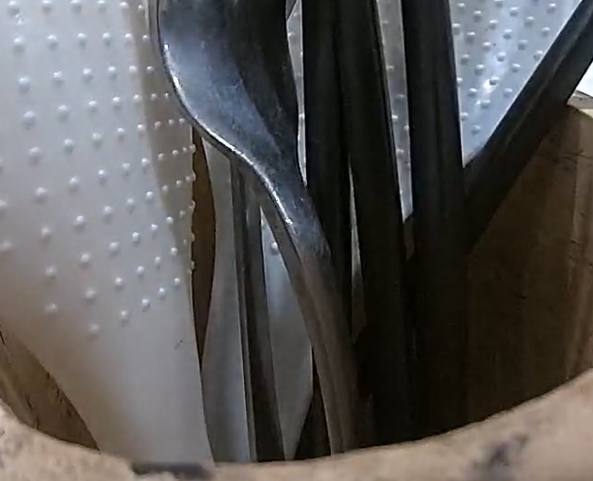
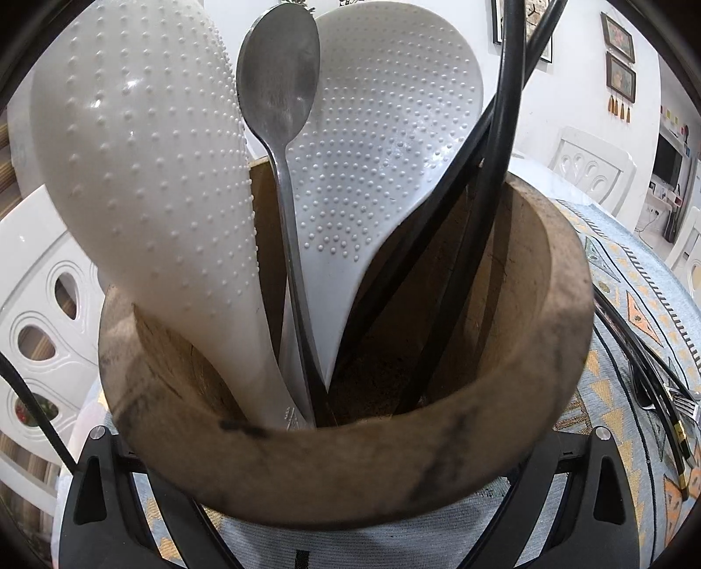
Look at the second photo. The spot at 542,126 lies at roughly 0.698 m from the camera.
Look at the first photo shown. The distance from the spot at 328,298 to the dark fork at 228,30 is 0.039 m.
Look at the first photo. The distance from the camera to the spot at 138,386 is 0.073 m.
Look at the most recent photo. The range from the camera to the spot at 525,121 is 0.706 m.
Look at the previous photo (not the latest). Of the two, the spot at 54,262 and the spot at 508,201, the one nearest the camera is the spot at 54,262.
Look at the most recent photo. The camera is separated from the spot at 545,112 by 0.658 m.
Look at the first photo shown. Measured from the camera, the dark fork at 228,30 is 0.072 m away.
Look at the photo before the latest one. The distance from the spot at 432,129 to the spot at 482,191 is 0.013 m.
